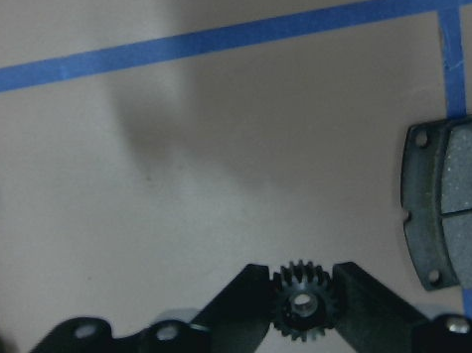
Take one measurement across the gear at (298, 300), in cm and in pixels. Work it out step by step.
Actual size ≈ 1.9 cm
Edge pixels: (274, 300), (337, 302)
Size in the image = √((337 − 274)² + (302 − 300)²) = 63 px
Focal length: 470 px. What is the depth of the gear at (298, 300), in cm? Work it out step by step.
Distance = focal length × actual size / size in the image = 470 × 1.9 / 63 = 14.2 cm
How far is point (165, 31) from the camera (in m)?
0.187
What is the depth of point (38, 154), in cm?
19.3
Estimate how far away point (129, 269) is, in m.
0.212
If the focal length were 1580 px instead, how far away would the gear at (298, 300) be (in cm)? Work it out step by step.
Distance = focal length × actual size / size in the image = 1580 × 1.9 / 63 = 47.7 cm
